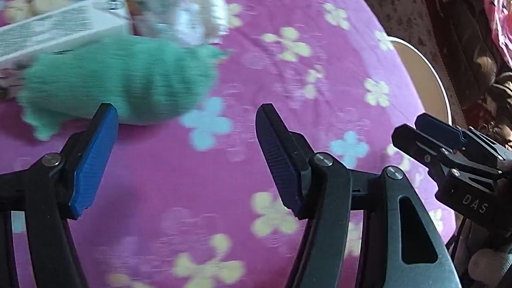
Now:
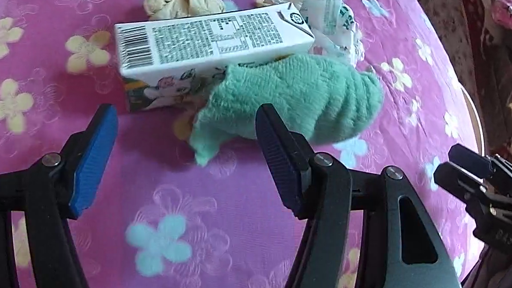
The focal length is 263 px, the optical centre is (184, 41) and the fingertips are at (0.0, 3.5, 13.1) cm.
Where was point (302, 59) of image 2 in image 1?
[101, 41]
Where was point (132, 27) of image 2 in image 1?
out of view
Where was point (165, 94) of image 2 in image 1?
[15, 83]
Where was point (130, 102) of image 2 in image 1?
out of view
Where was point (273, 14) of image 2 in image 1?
[90, 5]
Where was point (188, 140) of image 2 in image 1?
[24, 118]
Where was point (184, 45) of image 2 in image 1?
[12, 42]
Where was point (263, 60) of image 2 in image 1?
[73, 47]
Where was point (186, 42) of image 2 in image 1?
[14, 40]
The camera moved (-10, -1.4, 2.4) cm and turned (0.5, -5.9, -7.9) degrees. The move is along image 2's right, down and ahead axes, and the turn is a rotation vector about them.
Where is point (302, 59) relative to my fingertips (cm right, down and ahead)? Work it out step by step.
Match in image 1: (101, 41)
Lens distortion: small
Without the rotation = (101, 41) rotated by (-0.5, 5.9, 7.9) degrees = (130, 34)
Disparity in x = 130 − 302 = -172 px
Pixels from centre = 130 − 184 = -54 px
Depth = (focal length × move right − pixels from centre × move ahead) / disparity = (263 × (-10) − (-54) × 2.4) / (-172) = (-2630 − (-129.6)) / (-172) = -2500.4 / (-172) = 14.5 cm
Right of the camera ≈ 7.0 cm
Down from the camera ≈ 1.1 cm
Offset = (right, down, depth) − fingertips = (7.0, 1.1, 14.5) − (0.0, 3.5, 13.1) = (7.0, -2.4, 1.4) cm
Would the fingertips close on that exact spot? no
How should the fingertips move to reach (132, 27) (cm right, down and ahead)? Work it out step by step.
Match in image 1: out of view, so can't triangulate
Estimated depth ≈ 14.1 cm
Right of the camera = (x − centre x) × depth / focal length = (132 − 184) × 14.1 / 263 = -2.8 cm
Down from the camera = (y − centre y) × depth / focal length = (27 − 41) × 14.1 / 263 = -0.8 cm
Offset = (right, down, depth) − fingertips = (-2.8, -0.8, 14.1) − (0.0, 3.5, 13.1) = (-2.8, -4.3, 1.0) cm
Would the fingertips close on that exact spot? no
